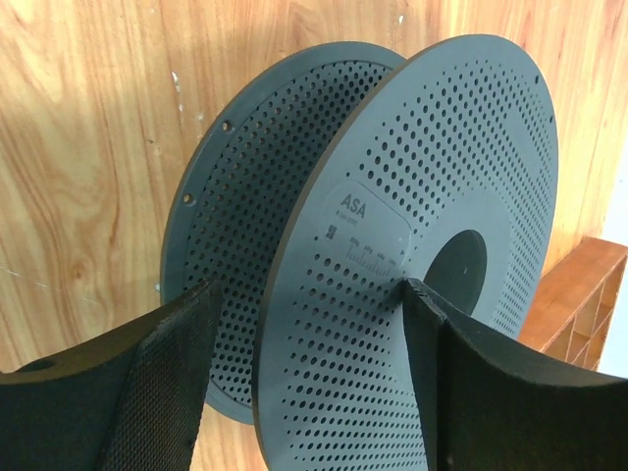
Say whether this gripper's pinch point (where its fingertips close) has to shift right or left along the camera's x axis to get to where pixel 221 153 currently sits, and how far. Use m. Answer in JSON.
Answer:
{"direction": "left", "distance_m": 0.034}

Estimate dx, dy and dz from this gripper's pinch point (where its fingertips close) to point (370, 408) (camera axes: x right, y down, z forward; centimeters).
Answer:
(2.1, 4.4, 0.3)

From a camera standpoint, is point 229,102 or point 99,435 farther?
point 229,102

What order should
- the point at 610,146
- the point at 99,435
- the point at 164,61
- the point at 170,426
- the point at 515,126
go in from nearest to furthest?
the point at 99,435 → the point at 170,426 → the point at 164,61 → the point at 515,126 → the point at 610,146

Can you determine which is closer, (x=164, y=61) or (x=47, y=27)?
(x=47, y=27)

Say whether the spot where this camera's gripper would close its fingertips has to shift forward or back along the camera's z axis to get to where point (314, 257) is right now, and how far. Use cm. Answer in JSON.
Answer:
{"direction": "back", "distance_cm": 3.4}

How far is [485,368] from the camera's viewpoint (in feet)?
0.234

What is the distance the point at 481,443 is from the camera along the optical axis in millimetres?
72

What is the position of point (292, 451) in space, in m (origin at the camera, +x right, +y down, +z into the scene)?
(-0.006, 0.067, 0.131)

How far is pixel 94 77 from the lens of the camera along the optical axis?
0.417 ft

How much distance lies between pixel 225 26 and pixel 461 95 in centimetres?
8.5

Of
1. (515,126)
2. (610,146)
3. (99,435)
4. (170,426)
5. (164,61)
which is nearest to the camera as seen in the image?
(99,435)

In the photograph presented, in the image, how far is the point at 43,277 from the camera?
0.438ft

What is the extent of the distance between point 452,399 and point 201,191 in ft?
0.359

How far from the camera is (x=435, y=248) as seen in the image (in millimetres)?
154

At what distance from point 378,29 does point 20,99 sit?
0.148 m

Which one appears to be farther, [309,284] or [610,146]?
[610,146]

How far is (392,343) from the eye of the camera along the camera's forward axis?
15.1 cm

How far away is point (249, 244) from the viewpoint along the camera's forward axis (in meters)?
0.172

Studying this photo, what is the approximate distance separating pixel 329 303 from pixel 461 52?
0.090 m

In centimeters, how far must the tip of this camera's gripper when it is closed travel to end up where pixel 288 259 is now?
4.1

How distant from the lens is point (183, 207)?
153mm

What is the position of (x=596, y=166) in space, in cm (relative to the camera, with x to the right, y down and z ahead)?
(32.8, -8.0, 47.4)

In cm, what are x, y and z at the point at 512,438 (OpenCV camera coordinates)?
(2.9, 3.0, 6.0)

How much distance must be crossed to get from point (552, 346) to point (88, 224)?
456 millimetres

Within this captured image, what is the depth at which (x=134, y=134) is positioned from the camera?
139 mm

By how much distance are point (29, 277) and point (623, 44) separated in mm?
547
